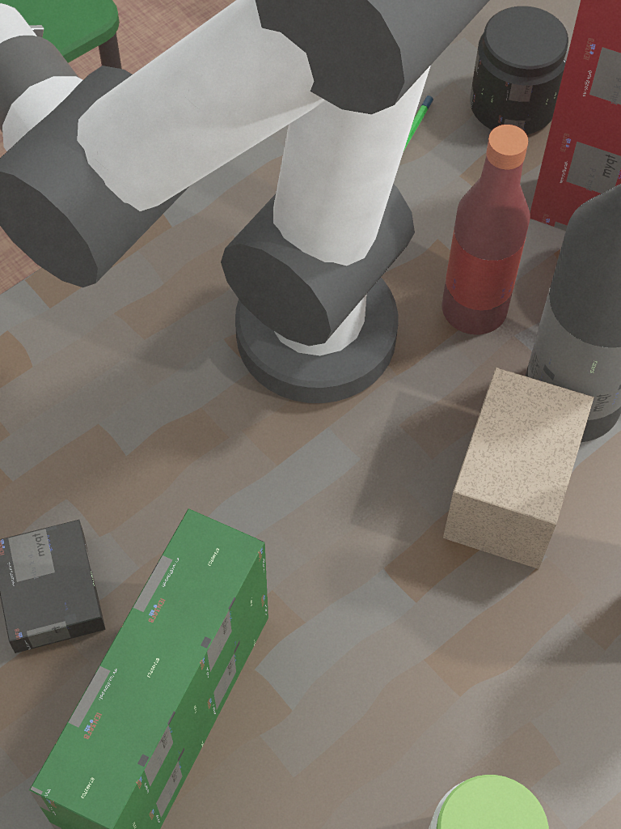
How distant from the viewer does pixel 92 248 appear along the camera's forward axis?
0.974 metres

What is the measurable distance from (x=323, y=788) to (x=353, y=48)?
1.811 ft

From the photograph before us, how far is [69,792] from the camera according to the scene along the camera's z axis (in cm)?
91.1

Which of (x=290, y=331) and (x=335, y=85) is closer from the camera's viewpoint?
(x=335, y=85)

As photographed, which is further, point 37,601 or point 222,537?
point 37,601

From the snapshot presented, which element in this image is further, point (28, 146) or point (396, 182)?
point (396, 182)

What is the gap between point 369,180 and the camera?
38.81 inches

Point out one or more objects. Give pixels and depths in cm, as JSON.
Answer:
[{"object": "box", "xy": [48, 587], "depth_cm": 111.2}, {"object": "jar", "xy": [519, 69], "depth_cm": 129.3}]

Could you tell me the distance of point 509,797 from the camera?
37.49 inches

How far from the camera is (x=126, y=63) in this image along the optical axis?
8.220 feet

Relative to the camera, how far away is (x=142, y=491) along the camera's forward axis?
3.888 ft

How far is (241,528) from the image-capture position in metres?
1.170

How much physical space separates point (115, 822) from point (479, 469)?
15.34 inches

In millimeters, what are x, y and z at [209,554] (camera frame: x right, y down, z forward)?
(-71, 98, 993)

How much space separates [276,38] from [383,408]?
1.431ft

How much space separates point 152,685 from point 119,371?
0.373 m

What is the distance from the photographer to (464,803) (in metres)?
0.950

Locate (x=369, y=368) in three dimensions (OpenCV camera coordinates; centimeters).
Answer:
(5.1, -3.9, 120.8)
